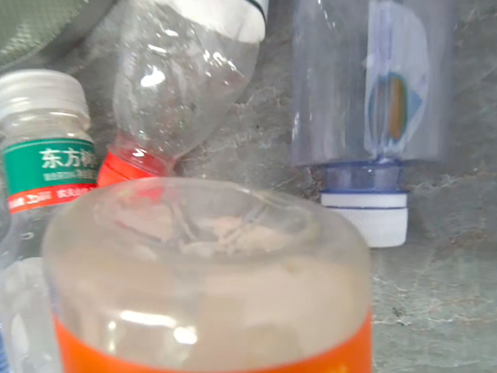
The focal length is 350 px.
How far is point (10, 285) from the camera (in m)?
0.145
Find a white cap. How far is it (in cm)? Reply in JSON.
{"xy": [374, 211], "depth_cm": 12.6}
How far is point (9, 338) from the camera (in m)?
0.145
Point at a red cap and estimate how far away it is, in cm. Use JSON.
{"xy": [119, 170], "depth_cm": 15.1}
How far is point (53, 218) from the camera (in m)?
0.150
